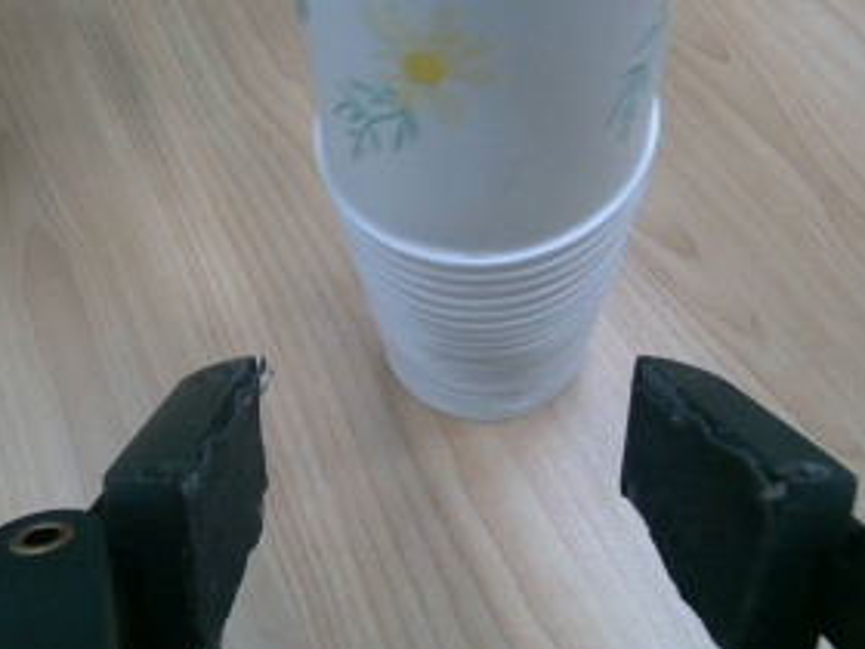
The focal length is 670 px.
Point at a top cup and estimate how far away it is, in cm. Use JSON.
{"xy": [486, 97], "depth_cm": 9.8}
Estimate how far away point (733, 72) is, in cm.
26.5
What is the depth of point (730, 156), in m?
0.252
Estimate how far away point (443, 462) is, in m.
0.226
